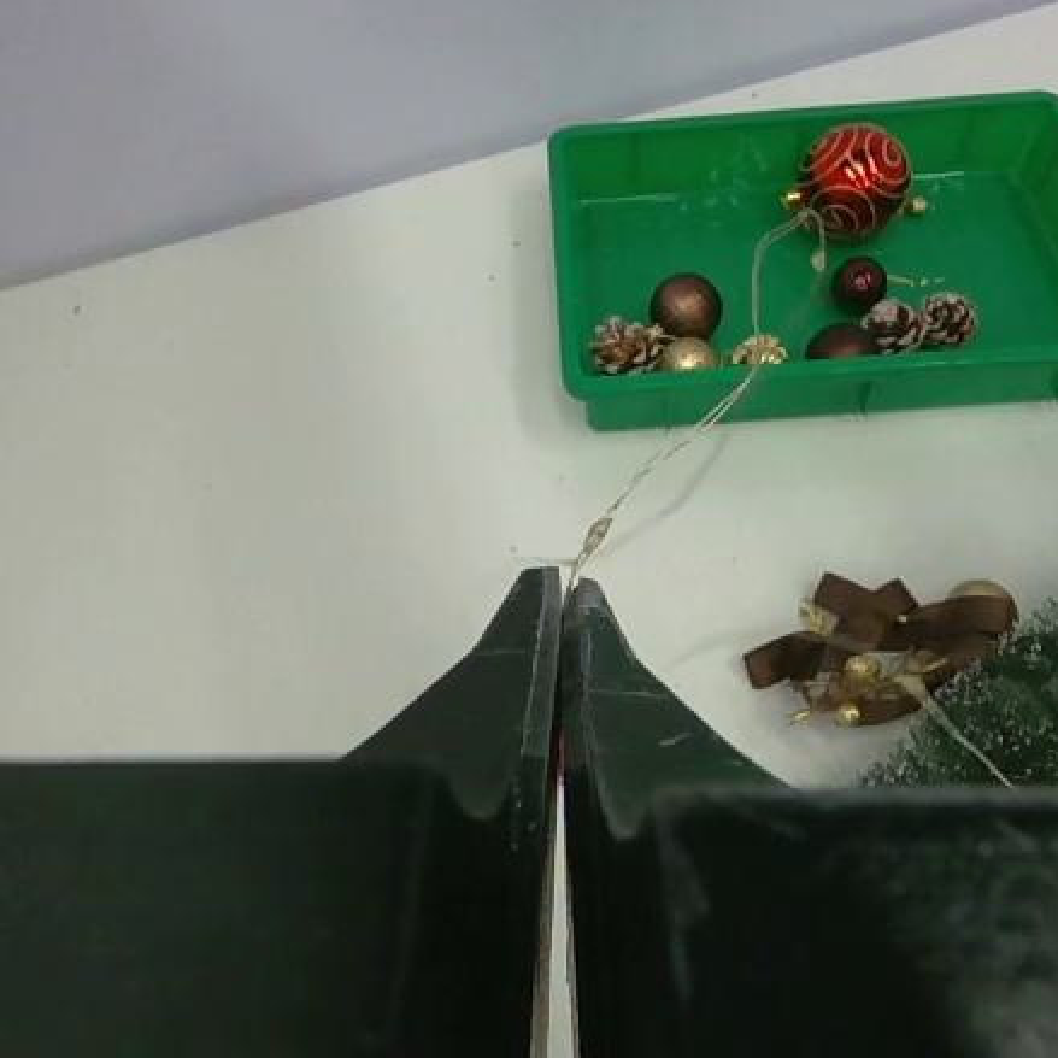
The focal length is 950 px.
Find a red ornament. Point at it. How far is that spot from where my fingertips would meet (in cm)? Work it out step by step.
Where the fingertips would meet: pixel (558, 602), depth ~ 14.9 cm
Red ornament: pixel (854, 177), depth ~ 63.2 cm
Forward = object depth - fingertip depth = 63.2 - 14.9 = 48.3 cm
Right of the fingertips ~ 20.3 cm
Down from the fingertips ~ -22.4 cm
Distance = sqrt(forward**2 + right**2 + down**2) = sqrt(48.3**2 + 20.3**2 + (-22.4)**2) = 57.0 cm
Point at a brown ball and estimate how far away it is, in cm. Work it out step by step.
Location: (688, 304)
Edge pixels: (651, 306), (721, 306)
Size in pixels = 721 - 651 = 70 px
Actual size ~ 4.5 cm
Distance from the camera = focal length * actual size / size in pixels = 950 * 4.5 / 70 = 61.1 cm
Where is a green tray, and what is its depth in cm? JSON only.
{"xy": [1030, 232], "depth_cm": 67.9}
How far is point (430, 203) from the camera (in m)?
0.74
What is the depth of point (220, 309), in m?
0.69
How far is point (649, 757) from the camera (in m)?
0.08
